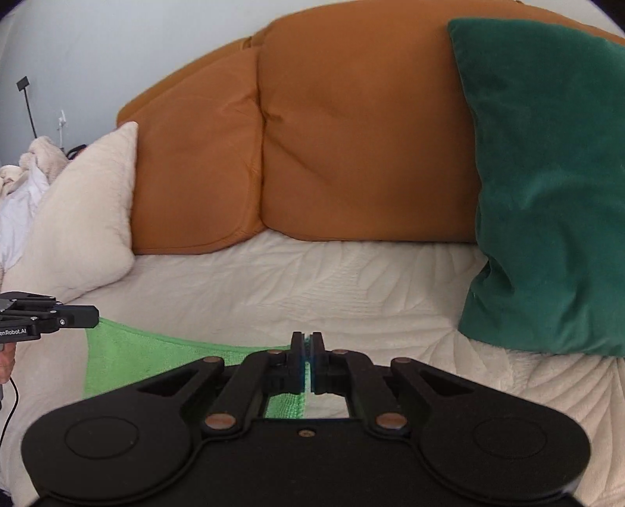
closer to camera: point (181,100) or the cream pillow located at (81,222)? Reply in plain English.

Between point (181,100) and the cream pillow located at (81,222), the one closer to the camera is the cream pillow located at (81,222).

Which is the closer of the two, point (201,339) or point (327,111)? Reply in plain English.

Between point (201,339) and point (327,111), the one closer to the camera is point (201,339).

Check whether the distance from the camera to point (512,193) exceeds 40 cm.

nope

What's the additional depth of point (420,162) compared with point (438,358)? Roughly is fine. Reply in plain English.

Compared with point (438,358), point (420,162) is farther from the lens by 9 cm.

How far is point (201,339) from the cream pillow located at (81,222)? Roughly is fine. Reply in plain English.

Straight-line distance, point (201,339) to the cream pillow located at (81,222): 35 cm.

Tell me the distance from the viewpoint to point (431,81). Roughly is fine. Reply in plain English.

From the lens, point (431,81) is about 27 cm away.

